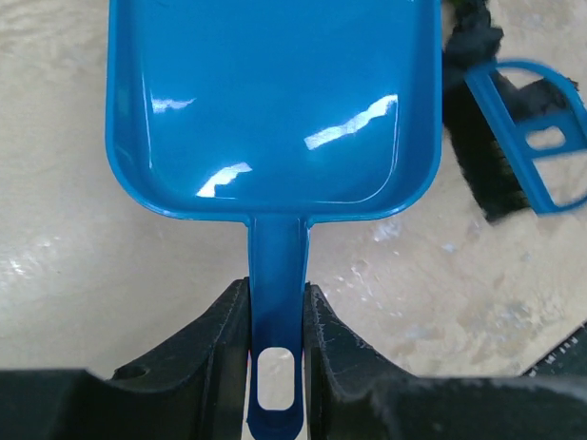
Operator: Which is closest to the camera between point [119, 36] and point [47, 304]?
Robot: point [119, 36]
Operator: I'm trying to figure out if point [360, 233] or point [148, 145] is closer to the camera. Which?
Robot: Point [148, 145] is closest.
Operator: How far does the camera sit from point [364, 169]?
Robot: Depth: 6.1 inches.
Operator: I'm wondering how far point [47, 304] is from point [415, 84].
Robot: It's about 7.6 inches.
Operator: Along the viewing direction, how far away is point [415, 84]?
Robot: It's roughly 6.2 inches from the lens.
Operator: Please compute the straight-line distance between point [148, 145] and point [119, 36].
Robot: About 1.5 inches apart.
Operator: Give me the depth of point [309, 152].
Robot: I'd estimate 6.1 inches.
